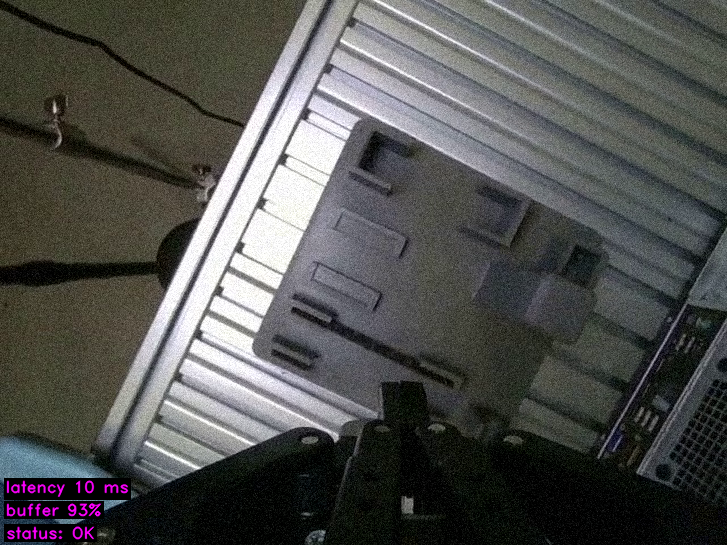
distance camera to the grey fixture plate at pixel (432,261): 35.3 centimeters.
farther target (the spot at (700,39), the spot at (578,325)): The spot at (700,39).
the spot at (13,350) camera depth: 117.2 centimeters.
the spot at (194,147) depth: 113.9 centimeters.
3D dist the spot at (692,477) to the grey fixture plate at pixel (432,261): 21.8 centimeters.
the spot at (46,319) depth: 116.6 centimeters.
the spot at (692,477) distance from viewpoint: 27.8 centimeters.
